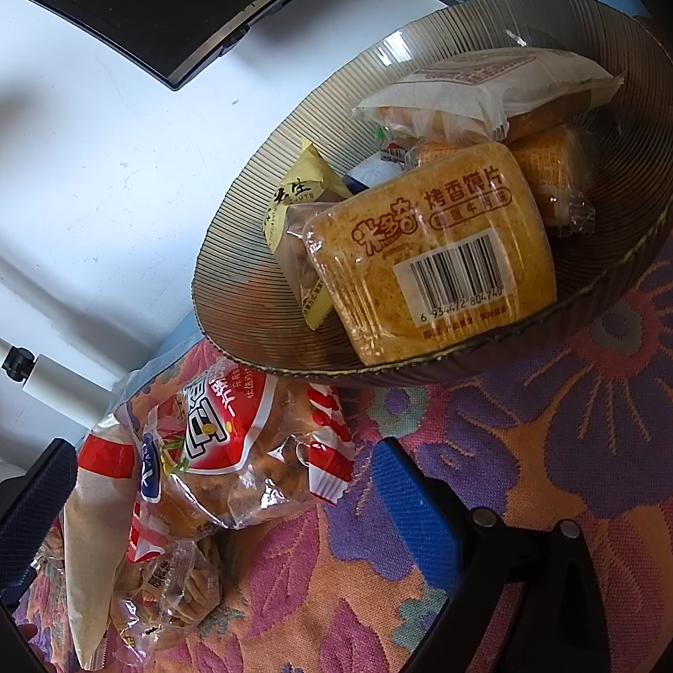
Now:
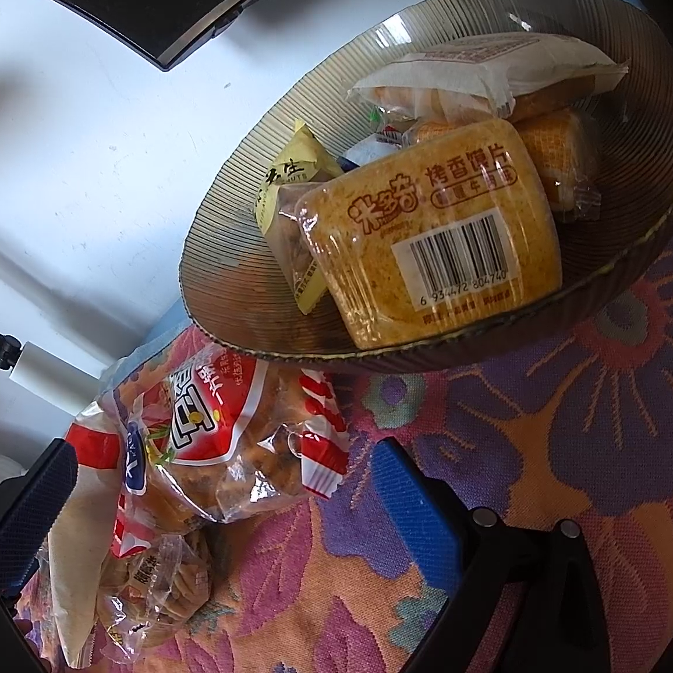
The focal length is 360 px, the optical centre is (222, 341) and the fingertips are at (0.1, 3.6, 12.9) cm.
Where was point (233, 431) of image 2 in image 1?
[244, 441]
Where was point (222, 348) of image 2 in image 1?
[233, 363]
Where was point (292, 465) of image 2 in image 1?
[300, 473]
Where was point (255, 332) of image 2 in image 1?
[265, 347]
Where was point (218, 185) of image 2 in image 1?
[228, 203]
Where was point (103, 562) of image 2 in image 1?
[117, 567]
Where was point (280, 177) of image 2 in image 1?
[288, 196]
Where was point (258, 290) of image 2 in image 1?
[267, 306]
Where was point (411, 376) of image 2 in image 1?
[413, 388]
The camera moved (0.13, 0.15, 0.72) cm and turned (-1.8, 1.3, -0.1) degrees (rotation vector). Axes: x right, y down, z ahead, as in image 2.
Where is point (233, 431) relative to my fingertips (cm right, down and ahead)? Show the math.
In image 1: (244, 441)
Lens distortion: small
With the camera's turn undone = (244, 441) rotated by (1.8, -1.3, 0.1) degrees = (236, 429)
Shift in x = 236 - 233 = 3 px, too small to triangulate
Depth by eye ≈ 12.3 cm
Right of the camera = (x - centre x) * depth / focal length = (233 - 222) * 12.3 / 360 = 0.4 cm
Down from the camera = (y - centre y) * depth / focal length = (431 - 341) * 12.3 / 360 = 3.1 cm
From the fingertips = (right, down, depth) - fingertips = (0.4, 3.1, 12.3) - (0.1, 3.6, 12.9) = (0.3, -0.5, -0.6) cm
Between the fingers? yes
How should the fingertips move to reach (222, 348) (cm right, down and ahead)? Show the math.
In image 1: (233, 363)
Lens distortion: small
With the camera's turn undone = (233, 363) rotated by (1.8, -1.3, 0.1) degrees = (225, 352)
Shift in y = 352 - 348 = 4 px, too small to triangulate
Depth by eye ≈ 14.8 cm
Right of the camera = (x - centre x) * depth / focal length = (222 - 222) * 14.8 / 360 = 0.0 cm
Down from the camera = (y - centre y) * depth / focal length = (348 - 341) * 14.8 / 360 = 0.3 cm
From the fingertips = (right, down, depth) - fingertips = (0.0, 0.3, 14.8) - (0.1, 3.6, 12.9) = (-0.1, -3.3, 1.9) cm
Between the fingers? no
